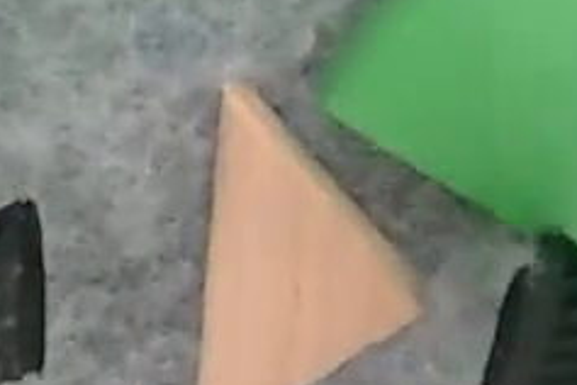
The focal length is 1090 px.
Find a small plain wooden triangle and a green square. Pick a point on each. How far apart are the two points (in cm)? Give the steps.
Small plain wooden triangle: at (288, 269), depth ≈ 12.7 cm
Green square: at (568, 28), depth ≈ 11.1 cm
Gap across the image ≈ 3.8 cm
Depth gap = 12.7 - 11.1 = 1.6 cm
Total distance = √(gap across the image² + depth gap²) = √(3.8² + 1.6²) = 4.1 cm
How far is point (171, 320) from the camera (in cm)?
13.7
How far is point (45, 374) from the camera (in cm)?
14.2
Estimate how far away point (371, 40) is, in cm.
11.5
